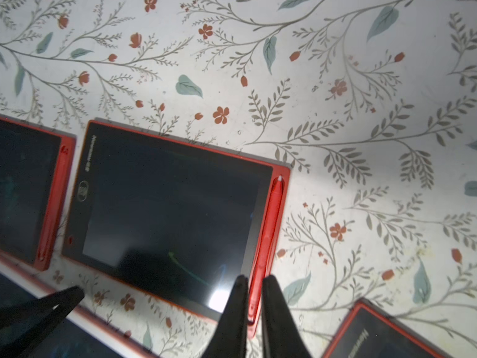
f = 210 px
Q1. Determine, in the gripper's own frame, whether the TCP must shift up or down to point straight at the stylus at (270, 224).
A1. down

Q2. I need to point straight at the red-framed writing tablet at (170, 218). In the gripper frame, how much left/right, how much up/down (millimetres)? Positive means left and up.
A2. (+87, -42)

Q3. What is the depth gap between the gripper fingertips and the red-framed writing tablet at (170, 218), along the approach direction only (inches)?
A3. 3.9

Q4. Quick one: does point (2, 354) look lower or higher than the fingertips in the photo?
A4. lower

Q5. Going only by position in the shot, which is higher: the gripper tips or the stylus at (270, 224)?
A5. the stylus at (270, 224)

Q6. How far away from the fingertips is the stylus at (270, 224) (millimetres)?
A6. 85

